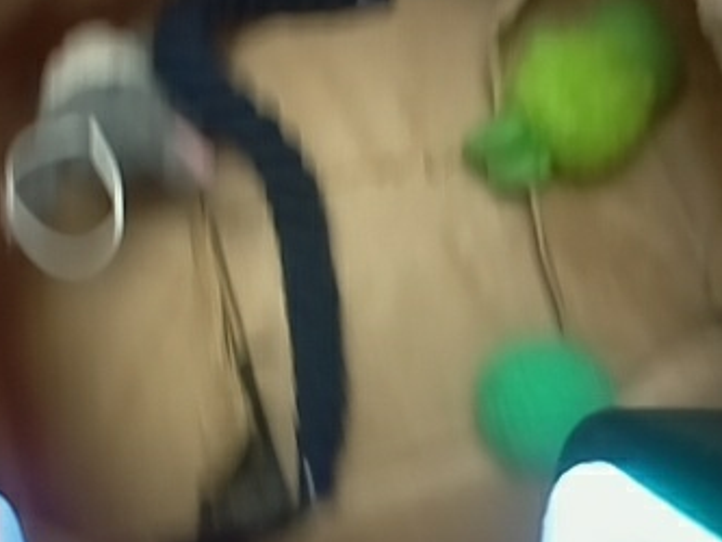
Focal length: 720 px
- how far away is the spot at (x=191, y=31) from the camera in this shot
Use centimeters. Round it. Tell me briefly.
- The spot at (x=191, y=31) sits about 21 centimeters away.
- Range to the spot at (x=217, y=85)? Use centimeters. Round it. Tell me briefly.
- The spot at (x=217, y=85) sits about 21 centimeters away.
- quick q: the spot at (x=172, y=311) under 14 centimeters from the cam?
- no
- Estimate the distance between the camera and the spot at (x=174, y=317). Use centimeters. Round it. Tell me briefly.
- 23 centimeters or so.
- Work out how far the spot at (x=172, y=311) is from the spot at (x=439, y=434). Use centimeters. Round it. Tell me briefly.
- My estimate is 9 centimeters.
